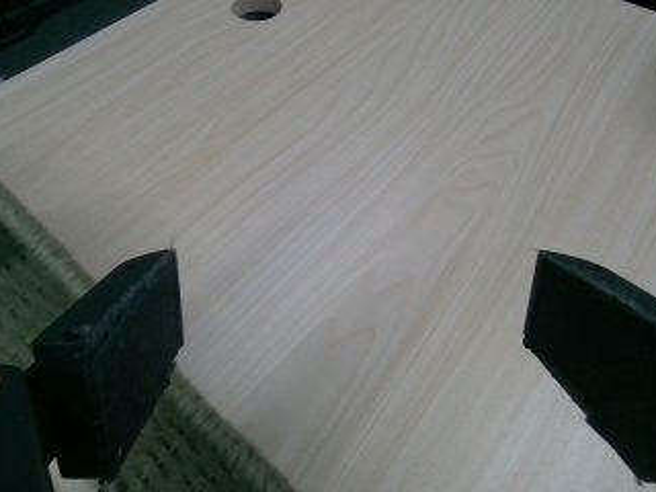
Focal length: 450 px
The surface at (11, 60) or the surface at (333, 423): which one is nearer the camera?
surface at (333, 423)
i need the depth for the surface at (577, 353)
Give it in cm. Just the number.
8.3
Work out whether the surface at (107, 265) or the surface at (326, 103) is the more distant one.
surface at (326, 103)
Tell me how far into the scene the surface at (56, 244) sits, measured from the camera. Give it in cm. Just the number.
14.2
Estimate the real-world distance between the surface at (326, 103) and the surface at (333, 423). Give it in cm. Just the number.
24.4
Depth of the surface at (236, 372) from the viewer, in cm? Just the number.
24.1
